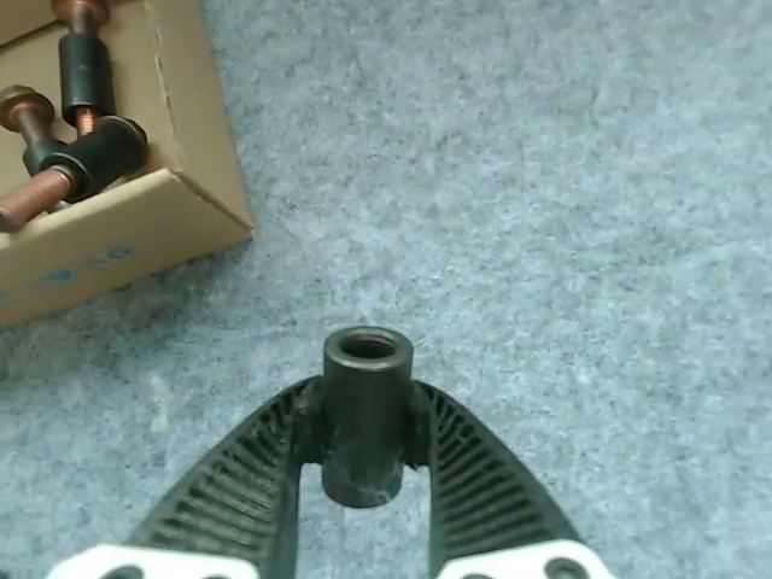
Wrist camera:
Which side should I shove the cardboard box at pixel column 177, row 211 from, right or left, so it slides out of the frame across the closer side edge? right
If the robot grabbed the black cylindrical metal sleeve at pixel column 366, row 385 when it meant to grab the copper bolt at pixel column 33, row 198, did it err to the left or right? right
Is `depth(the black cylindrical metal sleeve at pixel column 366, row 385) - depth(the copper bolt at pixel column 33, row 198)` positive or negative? negative
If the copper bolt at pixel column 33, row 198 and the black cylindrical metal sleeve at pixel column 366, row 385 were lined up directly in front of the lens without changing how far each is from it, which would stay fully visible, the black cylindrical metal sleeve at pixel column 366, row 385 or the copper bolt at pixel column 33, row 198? the black cylindrical metal sleeve
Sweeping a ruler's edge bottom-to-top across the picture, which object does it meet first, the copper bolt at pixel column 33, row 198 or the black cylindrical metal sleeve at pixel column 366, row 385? the black cylindrical metal sleeve
